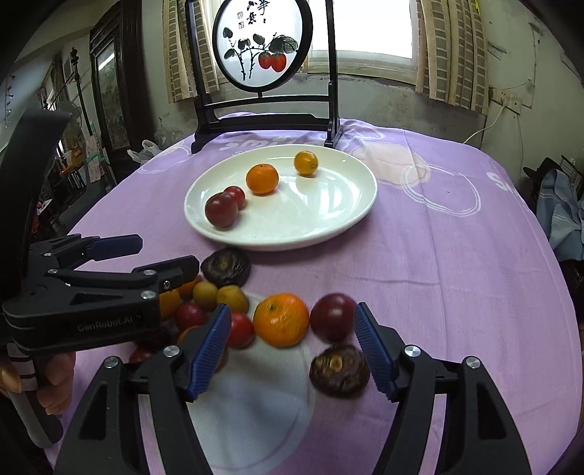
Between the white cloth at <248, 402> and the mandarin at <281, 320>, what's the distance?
Taking depth into account, the white cloth at <248, 402> and the mandarin at <281, 320> are 7.0 cm apart.
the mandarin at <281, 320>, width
From the image, the width of the mandarin at <281, 320> is estimated at 4.2 cm.
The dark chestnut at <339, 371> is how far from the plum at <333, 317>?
The distance separating the plum at <333, 317> and the dark chestnut at <339, 371> is roughly 3.9 cm.
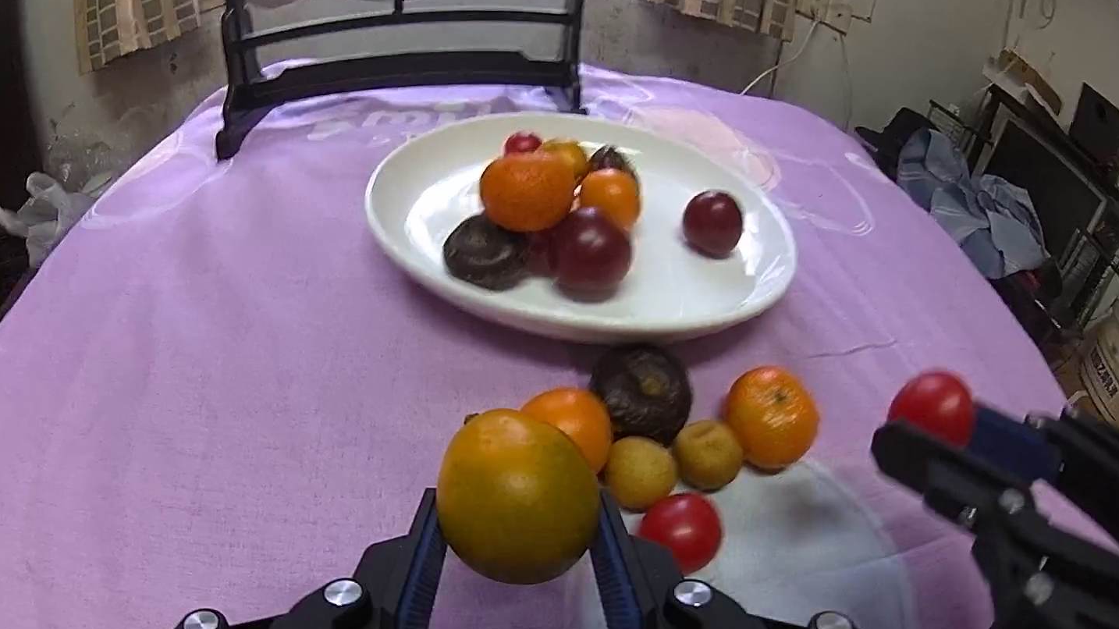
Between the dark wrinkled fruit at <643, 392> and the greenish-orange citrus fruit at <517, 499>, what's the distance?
Taking depth into account, the dark wrinkled fruit at <643, 392> and the greenish-orange citrus fruit at <517, 499> are 10.1 cm apart.
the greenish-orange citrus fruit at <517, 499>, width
From the image, the width of the greenish-orange citrus fruit at <517, 499> is estimated at 3.7 cm.
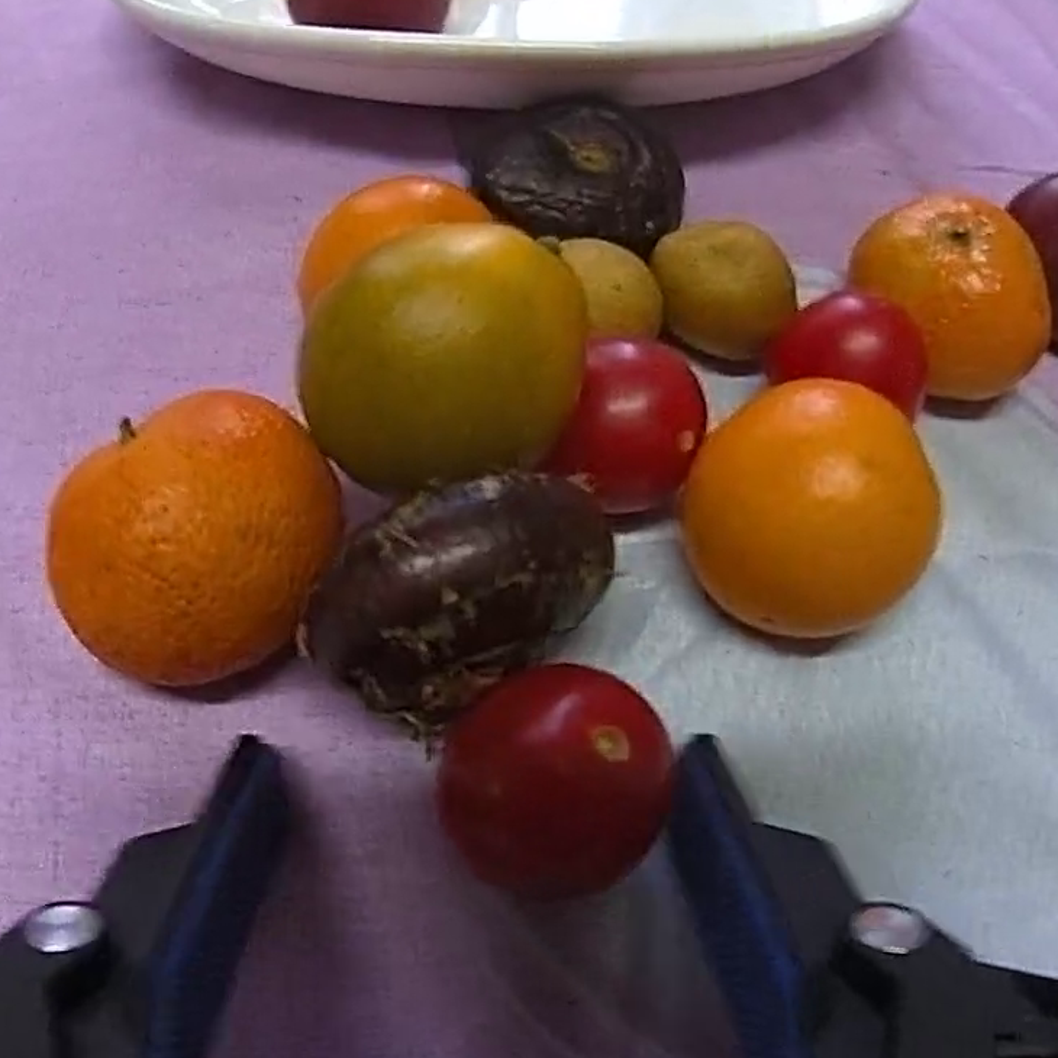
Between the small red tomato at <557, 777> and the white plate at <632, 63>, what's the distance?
Taking depth into account, the small red tomato at <557, 777> and the white plate at <632, 63> are 14.1 cm apart.
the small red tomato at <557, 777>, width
From the image, the width of the small red tomato at <557, 777> is estimated at 2.9 cm.
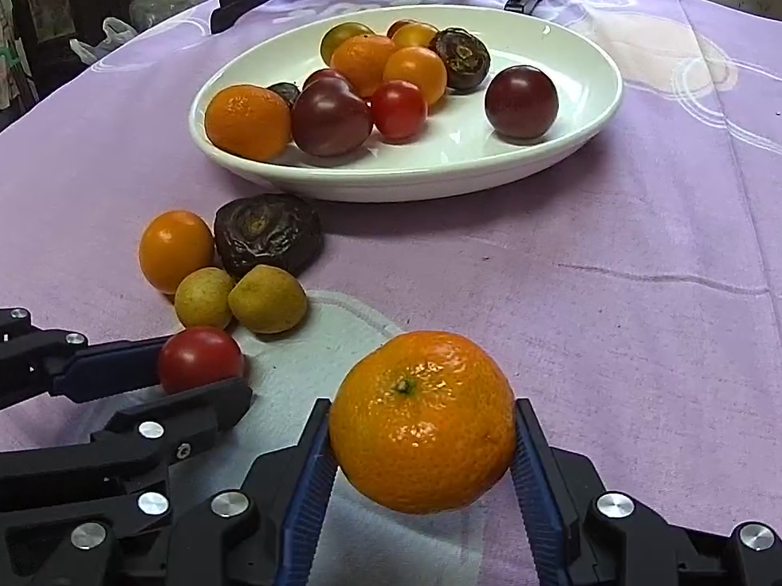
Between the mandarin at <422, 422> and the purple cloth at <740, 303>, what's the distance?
Taking depth into account, the mandarin at <422, 422> and the purple cloth at <740, 303> are 15.6 cm apart.
